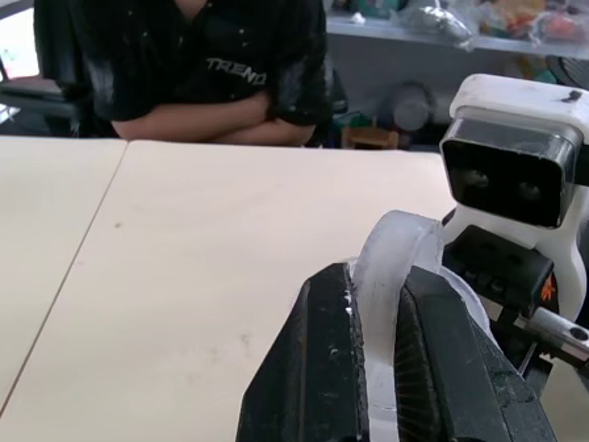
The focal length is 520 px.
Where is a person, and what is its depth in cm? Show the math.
Pixel: (200, 28)
Opposite edges: (74, 35), (326, 35)
Size in pixels = 326 - 74 = 252 px
Actual size ≈ 43.0 cm
Depth = focal length × actual size / size in pixels = 520 × 43.0 / 252 = 88.7 cm
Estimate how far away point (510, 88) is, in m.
0.18
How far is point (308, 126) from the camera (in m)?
0.94
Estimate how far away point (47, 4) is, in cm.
100.4
